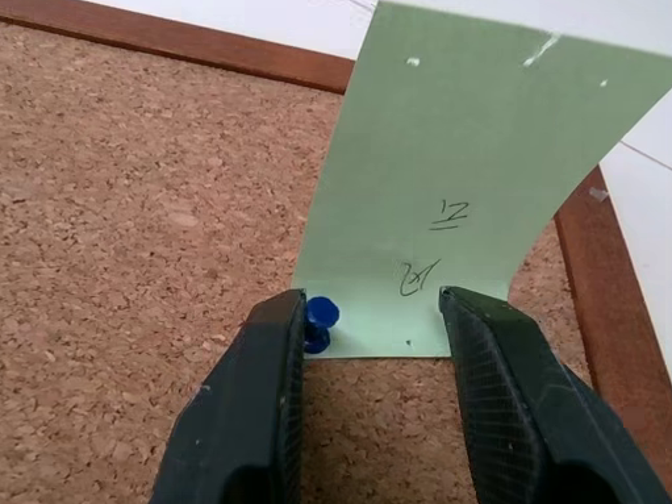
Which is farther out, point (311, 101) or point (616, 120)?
Point (311, 101).
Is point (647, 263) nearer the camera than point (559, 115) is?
No.
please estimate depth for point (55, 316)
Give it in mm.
95 mm.
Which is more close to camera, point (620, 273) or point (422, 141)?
Point (422, 141).
